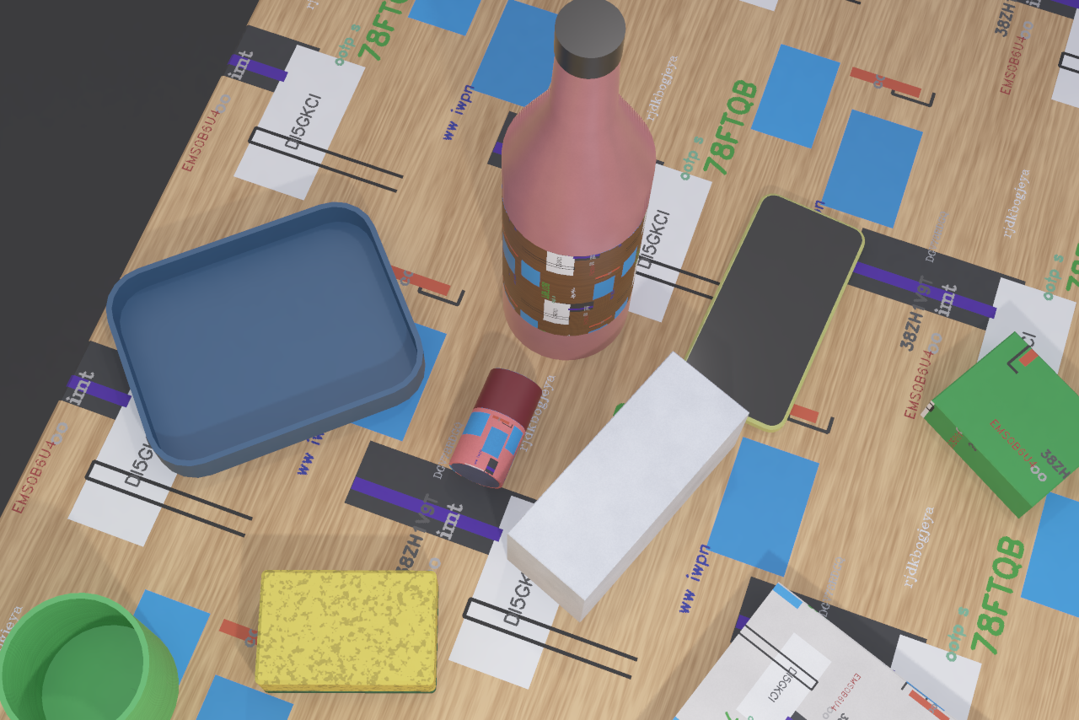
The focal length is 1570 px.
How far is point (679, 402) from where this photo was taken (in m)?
0.856

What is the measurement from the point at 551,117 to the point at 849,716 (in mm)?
358

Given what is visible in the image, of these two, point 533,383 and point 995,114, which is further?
point 995,114

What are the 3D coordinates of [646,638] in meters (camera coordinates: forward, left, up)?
(0.872, -0.060, -0.155)

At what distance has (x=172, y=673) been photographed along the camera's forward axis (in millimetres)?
844

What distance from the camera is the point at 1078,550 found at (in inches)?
35.21

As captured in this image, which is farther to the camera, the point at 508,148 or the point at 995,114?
the point at 995,114

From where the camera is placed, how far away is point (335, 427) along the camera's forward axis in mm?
910

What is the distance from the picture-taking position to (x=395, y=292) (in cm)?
91.8

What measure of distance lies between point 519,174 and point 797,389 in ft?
0.832

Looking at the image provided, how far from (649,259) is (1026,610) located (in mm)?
298

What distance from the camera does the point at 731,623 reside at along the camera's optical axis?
87.6 centimetres

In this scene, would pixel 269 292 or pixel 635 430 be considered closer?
pixel 635 430

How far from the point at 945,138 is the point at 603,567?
0.371 m

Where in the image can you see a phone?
[775,307]

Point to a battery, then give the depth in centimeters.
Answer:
[496,427], 87.9 centimeters

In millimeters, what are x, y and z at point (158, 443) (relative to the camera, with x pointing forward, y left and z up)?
(902, 219, -48)

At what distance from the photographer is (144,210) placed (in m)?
1.736

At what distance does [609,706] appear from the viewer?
2.819 ft
